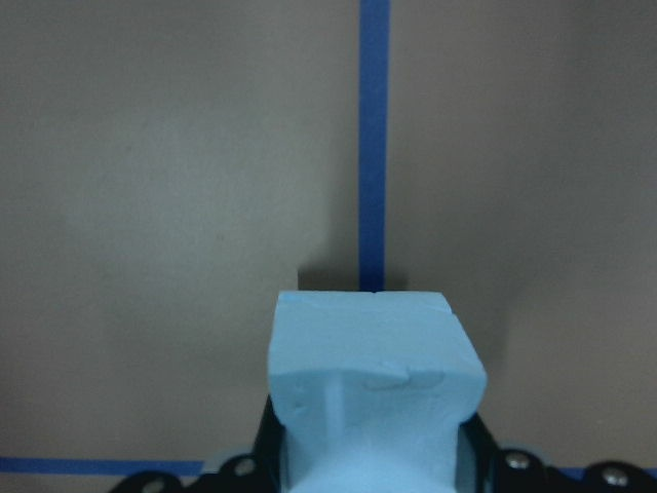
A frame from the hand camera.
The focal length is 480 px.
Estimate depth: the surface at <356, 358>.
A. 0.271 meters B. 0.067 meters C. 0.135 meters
C. 0.135 meters

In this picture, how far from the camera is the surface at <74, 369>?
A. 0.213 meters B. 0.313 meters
A. 0.213 meters

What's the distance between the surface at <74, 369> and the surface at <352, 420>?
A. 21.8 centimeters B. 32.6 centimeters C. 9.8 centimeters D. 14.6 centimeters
D. 14.6 centimeters

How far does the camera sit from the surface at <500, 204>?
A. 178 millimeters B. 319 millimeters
A. 178 millimeters

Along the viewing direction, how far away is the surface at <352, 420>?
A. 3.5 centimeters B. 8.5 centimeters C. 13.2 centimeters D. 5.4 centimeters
C. 13.2 centimeters

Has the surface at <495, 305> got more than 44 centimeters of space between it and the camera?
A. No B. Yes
A. No

